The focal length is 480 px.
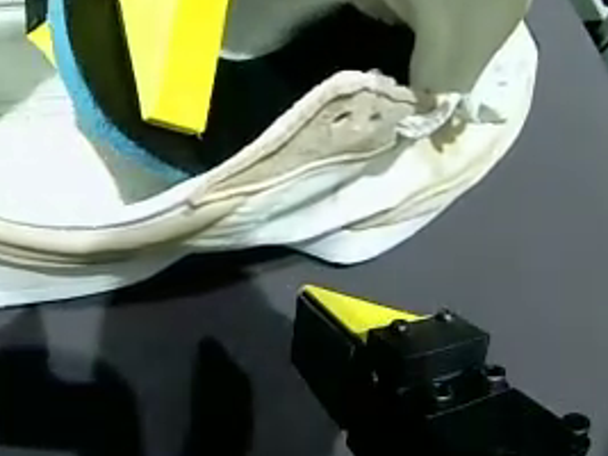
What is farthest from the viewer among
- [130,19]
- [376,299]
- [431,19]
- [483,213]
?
[483,213]

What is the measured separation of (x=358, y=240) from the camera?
197 mm

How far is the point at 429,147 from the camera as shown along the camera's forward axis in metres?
0.174

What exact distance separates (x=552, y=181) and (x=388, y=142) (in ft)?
0.624

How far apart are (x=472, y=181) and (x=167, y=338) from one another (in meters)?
0.140

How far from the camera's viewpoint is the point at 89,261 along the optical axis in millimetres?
121

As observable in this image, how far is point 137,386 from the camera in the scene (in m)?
0.174

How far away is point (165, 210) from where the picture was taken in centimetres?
10.7

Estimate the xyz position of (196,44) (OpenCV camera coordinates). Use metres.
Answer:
(-0.022, -0.039, 0.095)

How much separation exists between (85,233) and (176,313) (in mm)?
87

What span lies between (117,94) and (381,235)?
13.5 cm

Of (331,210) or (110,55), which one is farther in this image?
(331,210)

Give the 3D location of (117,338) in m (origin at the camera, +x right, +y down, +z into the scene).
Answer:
(-0.069, 0.045, 0.175)

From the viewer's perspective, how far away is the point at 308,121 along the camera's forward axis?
0.331 feet

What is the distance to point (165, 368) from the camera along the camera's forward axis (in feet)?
0.587

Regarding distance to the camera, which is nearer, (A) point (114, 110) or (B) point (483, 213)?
(A) point (114, 110)

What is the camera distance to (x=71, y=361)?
0.167 metres

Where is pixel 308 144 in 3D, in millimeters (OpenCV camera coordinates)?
(1, -18, 108)

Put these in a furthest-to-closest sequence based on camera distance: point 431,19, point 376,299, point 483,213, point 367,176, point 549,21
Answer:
point 549,21 → point 483,213 → point 376,299 → point 367,176 → point 431,19

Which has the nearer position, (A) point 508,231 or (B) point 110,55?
(B) point 110,55

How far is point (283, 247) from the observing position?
8.13 inches

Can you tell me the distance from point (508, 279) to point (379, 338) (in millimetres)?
182

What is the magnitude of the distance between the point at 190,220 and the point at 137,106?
0.030 meters
